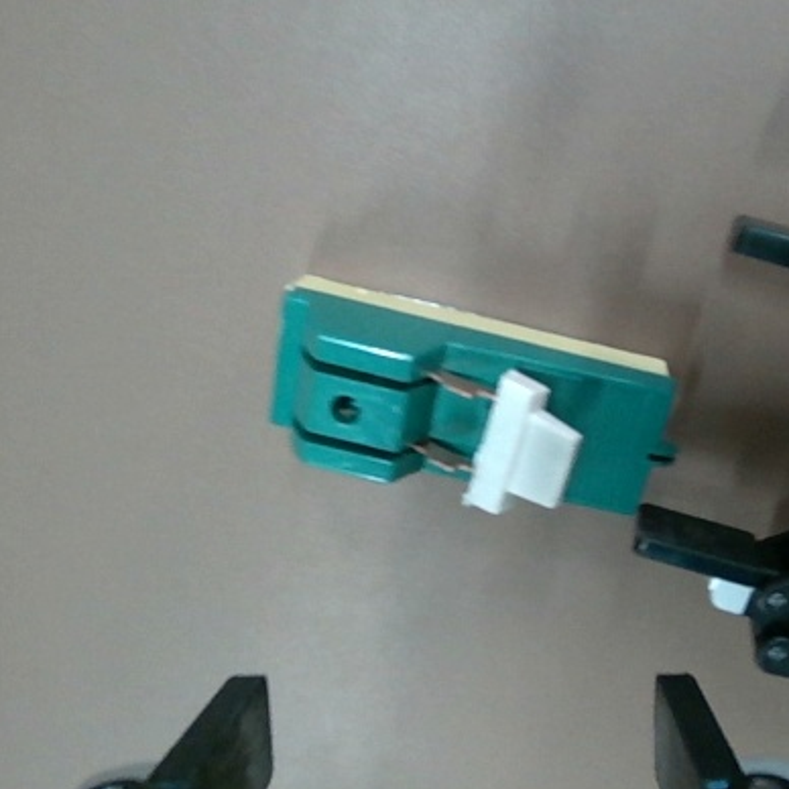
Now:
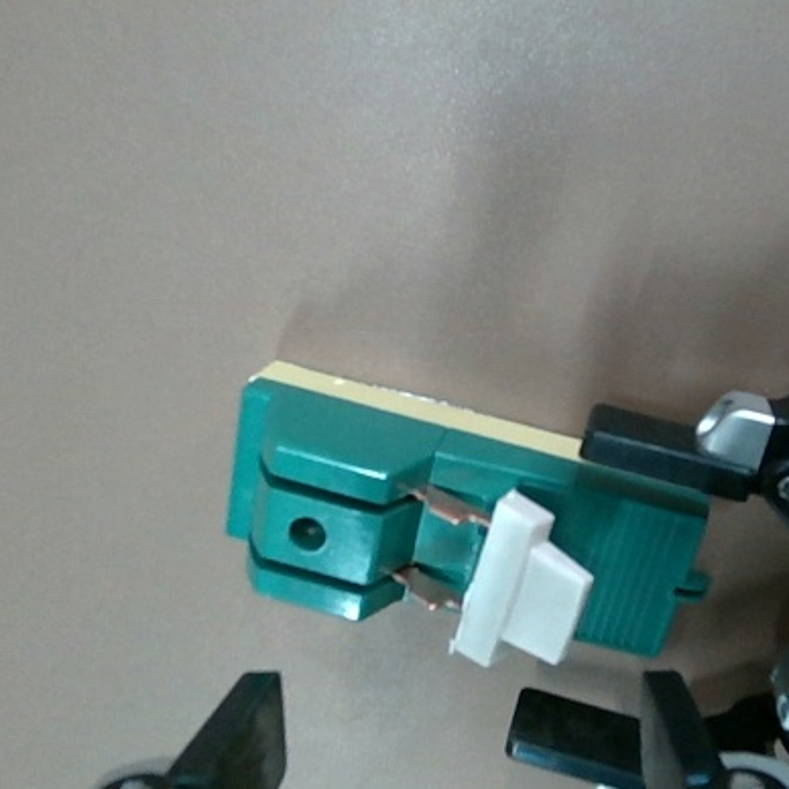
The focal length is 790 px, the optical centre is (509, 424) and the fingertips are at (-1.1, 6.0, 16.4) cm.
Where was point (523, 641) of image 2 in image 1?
[525, 492]
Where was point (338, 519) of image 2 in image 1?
[371, 396]
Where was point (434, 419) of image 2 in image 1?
[444, 319]
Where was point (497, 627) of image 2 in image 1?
[503, 480]
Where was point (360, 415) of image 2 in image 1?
[384, 315]
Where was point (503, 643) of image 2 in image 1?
[509, 494]
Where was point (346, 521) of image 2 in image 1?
[377, 398]
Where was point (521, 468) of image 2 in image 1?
[519, 355]
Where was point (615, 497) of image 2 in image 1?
[597, 376]
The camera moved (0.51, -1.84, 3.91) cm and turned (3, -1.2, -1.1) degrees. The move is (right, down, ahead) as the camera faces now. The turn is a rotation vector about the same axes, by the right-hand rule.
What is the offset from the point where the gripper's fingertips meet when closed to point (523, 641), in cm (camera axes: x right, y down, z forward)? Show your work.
Same point in image 1: (525, 492)
Lens distortion: small
Without the rotation = (525, 492) rotated by (-3, 1.2, 1.1) degrees = (540, 534)
Parallax in y = 534 - 641 = -107 px
Pixels from centre = 534 - 424 = 110 px
Depth = (focal length * move down - pixels from centre * move ahead) / parallax = (790 * (-1.84) - 110 * 3.91) / (-107) = (-1453.6 - 430.1) / (-107) = -1883.7 / (-107) = 17.6 cm
Right of the camera = (x - centre x) * depth / focal length = (523 - 509) * 17.6 / 790 = 0.3 cm
Down from the camera = (y - centre y) * depth / focal length = (641 - 424) * 17.6 / 790 = 4.8 cm
From the fingertips = (right, down, depth) - fingertips = (0.3, 4.8, 17.6) - (-1.1, 6.0, 16.4) = (1.4, -1.2, 1.2) cm
Would the fingertips close on that exact spot? maybe
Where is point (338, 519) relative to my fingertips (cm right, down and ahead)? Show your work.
Same point in image 1: (371, 396)
Lens distortion: small
Without the rotation = (371, 396) rotated by (-3, 1.2, 1.1) degrees = (388, 435)
Parallax in y = 435 - 519 = -84 px
Pixels from centre = 435 - 424 = 11 px
Depth = (focal length * move down - pixels from centre * move ahead) / parallax = (790 * (-1.84) - 11 * 3.91) / (-84) = (-1453.6 - 43.01) / (-84) = -1496.61 / (-84) = 17.8 cm
Right of the camera = (x - centre x) * depth / focal length = (338 - 509) * 17.8 / 790 = -3.9 cm
Down from the camera = (y - centre y) * depth / focal length = (519 - 424) * 17.8 / 790 = 2.1 cm
From the fingertips = (right, down, depth) - fingertips = (-3.9, 2.1, 17.8) - (-1.1, 6.0, 16.4) = (-2.8, -3.9, 1.4) cm
Would the fingertips close on that exact spot? no
